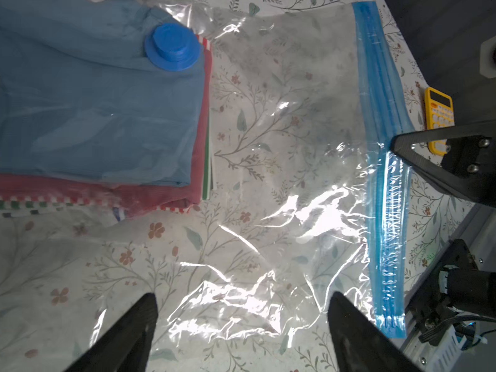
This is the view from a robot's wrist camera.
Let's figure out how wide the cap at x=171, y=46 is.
0.049 meters.

